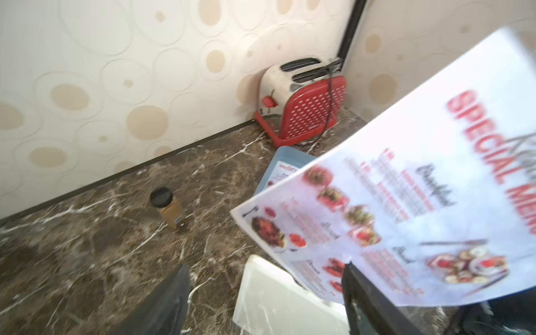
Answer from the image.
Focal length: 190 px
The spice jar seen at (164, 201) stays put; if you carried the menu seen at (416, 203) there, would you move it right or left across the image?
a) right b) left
b
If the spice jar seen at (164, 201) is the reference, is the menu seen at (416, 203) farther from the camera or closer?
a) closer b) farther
a
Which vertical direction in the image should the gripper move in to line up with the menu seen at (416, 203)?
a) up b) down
a
